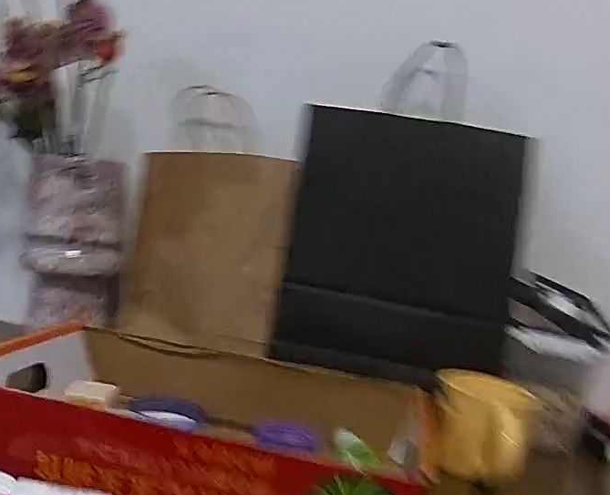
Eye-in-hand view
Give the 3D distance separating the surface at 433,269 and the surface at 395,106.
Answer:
about 8.8in
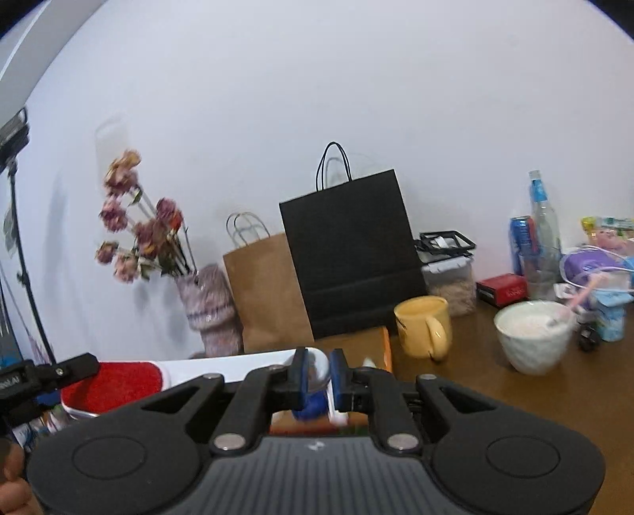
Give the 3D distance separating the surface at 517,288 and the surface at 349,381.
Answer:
about 23.1in
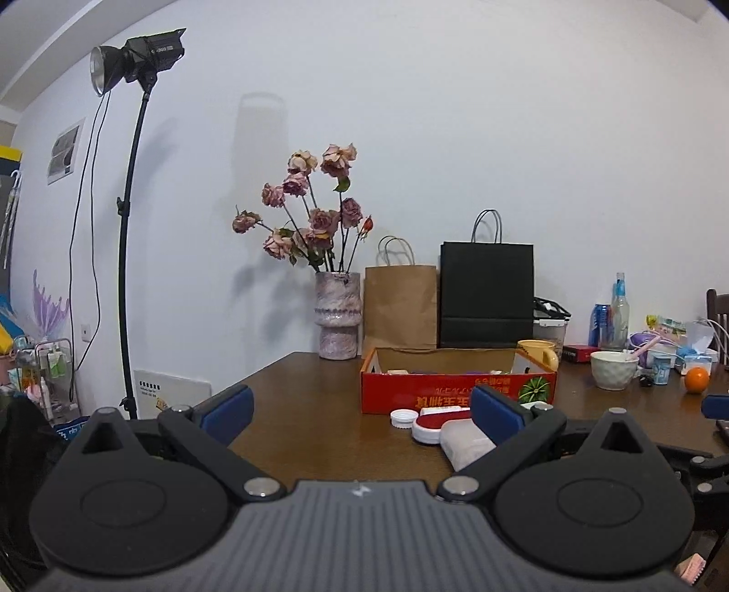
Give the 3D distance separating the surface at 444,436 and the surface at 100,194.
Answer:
about 67.2in
